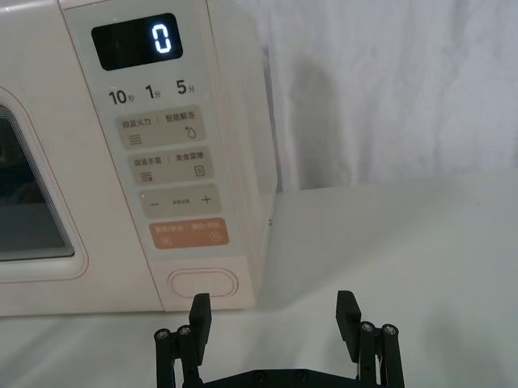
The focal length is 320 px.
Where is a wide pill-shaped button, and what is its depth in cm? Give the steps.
Position in the image: (202, 284)
Opposite edges: (168, 282), (237, 282)
Apparent size = 237 − 168 = 69 px
True size ≈ 5.6 cm
Depth = focal length × true size ÷ apparent size = 320 × 5.6 ÷ 69 = 26.0 cm
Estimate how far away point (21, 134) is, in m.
0.219
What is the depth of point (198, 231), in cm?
23.2
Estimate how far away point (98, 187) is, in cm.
22.6
